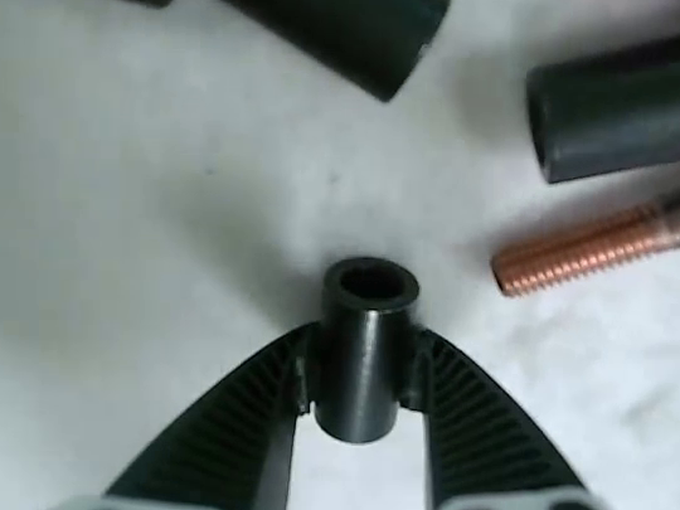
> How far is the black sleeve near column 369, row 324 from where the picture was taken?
100 mm.
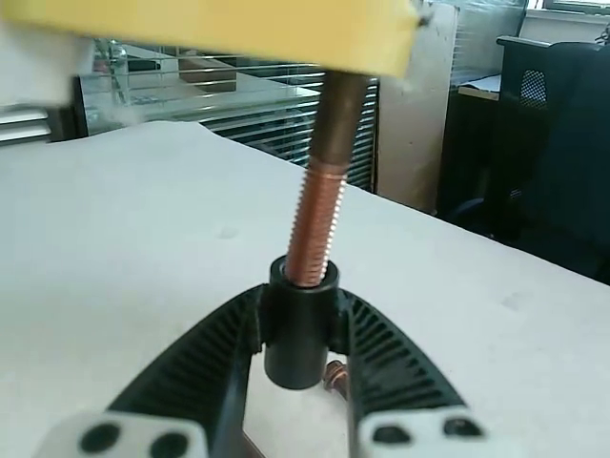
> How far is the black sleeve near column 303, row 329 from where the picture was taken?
119 mm.
